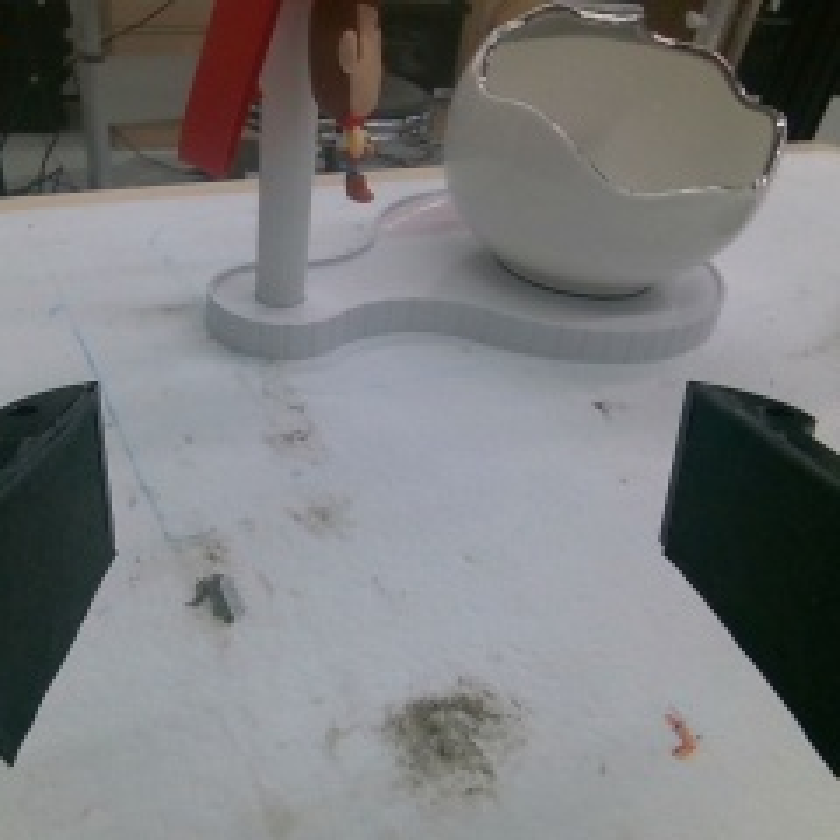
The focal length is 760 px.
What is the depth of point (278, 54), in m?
0.243
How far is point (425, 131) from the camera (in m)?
1.186
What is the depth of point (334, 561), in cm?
21.0
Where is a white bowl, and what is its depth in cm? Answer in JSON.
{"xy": [614, 145], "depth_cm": 36.9}
